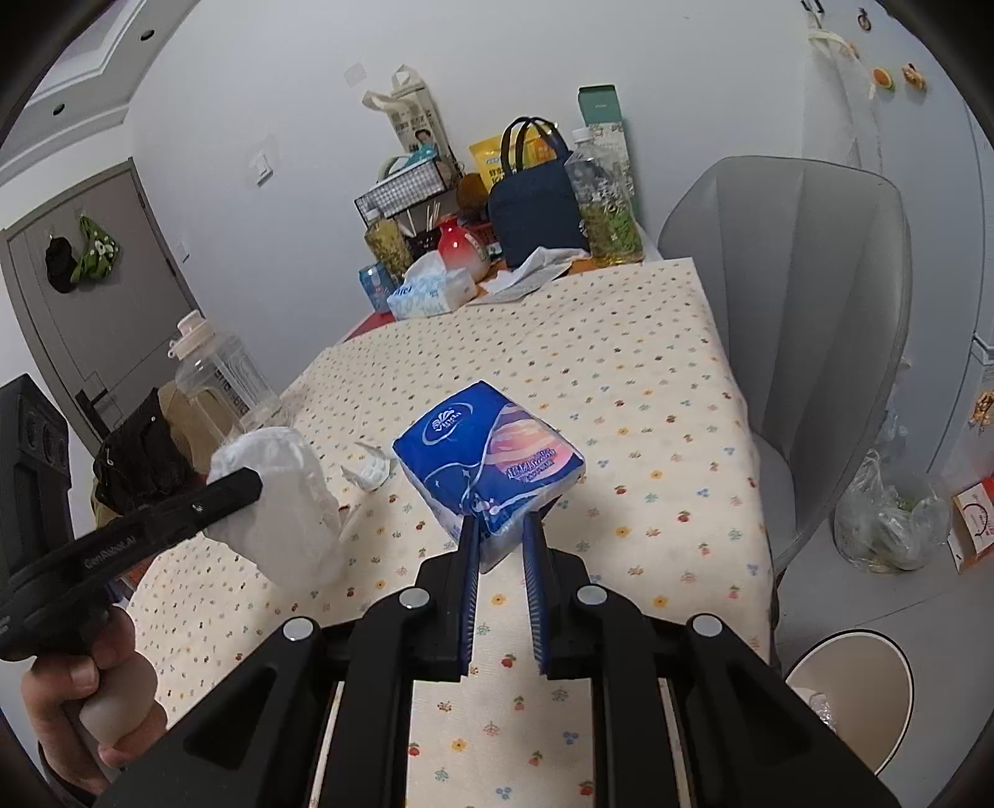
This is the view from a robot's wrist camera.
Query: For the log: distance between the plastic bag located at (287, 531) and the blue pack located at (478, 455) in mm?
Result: Looks like 129 mm.
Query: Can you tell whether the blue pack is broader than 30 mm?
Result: Yes
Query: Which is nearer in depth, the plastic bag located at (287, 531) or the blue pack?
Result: It's the blue pack.
